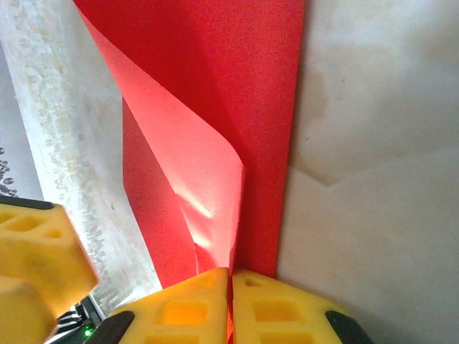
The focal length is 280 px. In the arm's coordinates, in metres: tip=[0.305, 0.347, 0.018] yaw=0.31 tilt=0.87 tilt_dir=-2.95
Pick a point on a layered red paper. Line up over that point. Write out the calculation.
Layered red paper: pixel (203, 69)
Spot straight below the gripper: (245, 273)
Gap right in the picture ≈ -0.016 m
Gap up in the picture ≈ 0.066 m
Picture right, in the arm's axes = (cos(yaw), sin(yaw)) = (cos(0.31), sin(0.31)) = (0.952, 0.305)
Picture up, in the arm's axes = (-sin(yaw), cos(yaw)) = (-0.305, 0.952)
Move = gap right * picture right + gap up * picture up = -0.016 * (0.952, 0.305) + 0.066 * (-0.305, 0.952) = (-0.035, 0.058) m
Goal = tip + move = (0.305, 0.347) + (-0.035, 0.058) = (0.270, 0.405) m
Length of the move = sqrt((-0.035)^2 + 0.058^2) = 0.068 m
Lined up already (within 0.02 m)? 0.068 >= 0.02, so no
